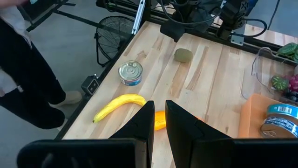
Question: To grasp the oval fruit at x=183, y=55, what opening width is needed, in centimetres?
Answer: Roughly 5.4 cm

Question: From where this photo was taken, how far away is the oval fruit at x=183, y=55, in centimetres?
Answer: Roughly 59.6 cm

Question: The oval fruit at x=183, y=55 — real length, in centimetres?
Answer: Roughly 7.7 cm

